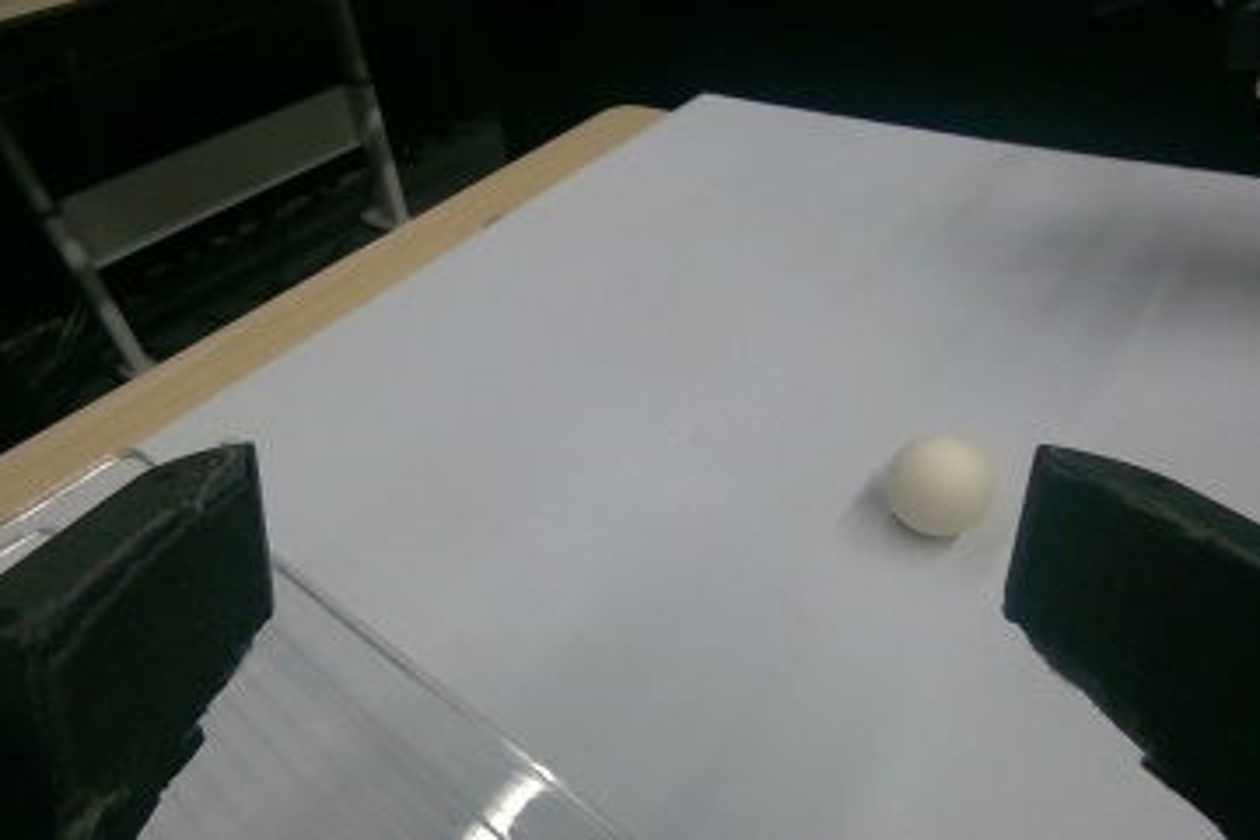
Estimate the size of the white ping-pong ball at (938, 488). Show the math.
Real size ~ 3.8 cm
Edges: (917, 531), (961, 443)
Size in pixels = sqrt((961 - 917)**2 + (531 - 443)**2) = 98 px
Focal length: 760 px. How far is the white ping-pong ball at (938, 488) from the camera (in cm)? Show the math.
Distance = focal length * real size / size in pixels = 760 * 3.8 / 98 = 29.5 cm
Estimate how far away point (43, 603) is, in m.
0.05
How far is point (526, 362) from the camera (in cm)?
42.8
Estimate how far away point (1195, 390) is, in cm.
35.3
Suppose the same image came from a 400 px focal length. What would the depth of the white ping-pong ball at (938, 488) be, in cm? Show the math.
Distance = focal length * real size / size in pixels = 400 * 3.8 / 98 = 15.5 cm
